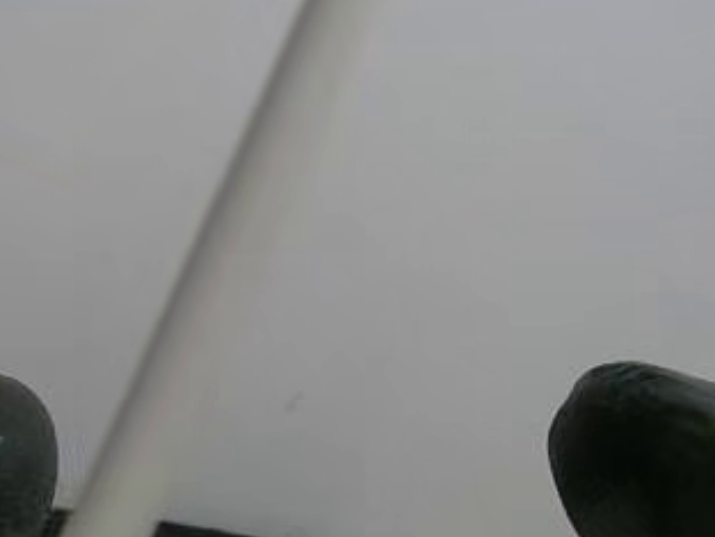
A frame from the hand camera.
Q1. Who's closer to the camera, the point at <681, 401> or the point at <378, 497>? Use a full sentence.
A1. Checking the point at <681, 401> against the point at <378, 497>, the one with less depth is the point at <681, 401>.

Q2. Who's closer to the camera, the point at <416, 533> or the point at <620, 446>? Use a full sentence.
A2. Checking the point at <416, 533> against the point at <620, 446>, the one with less depth is the point at <620, 446>.

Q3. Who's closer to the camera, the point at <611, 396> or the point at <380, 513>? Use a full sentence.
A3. Checking the point at <611, 396> against the point at <380, 513>, the one with less depth is the point at <611, 396>.

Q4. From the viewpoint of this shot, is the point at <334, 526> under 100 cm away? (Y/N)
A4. Y

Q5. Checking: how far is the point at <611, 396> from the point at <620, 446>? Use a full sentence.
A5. The segment joining the point at <611, 396> and the point at <620, 446> has a length of 0.6 cm.

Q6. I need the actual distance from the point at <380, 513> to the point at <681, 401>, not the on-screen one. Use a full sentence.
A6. From the point at <380, 513> to the point at <681, 401> it is 72.8 cm.

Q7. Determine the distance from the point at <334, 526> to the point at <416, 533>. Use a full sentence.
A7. In the real scene, the point at <334, 526> and the point at <416, 533> are separated by 9.2 cm, point to point.

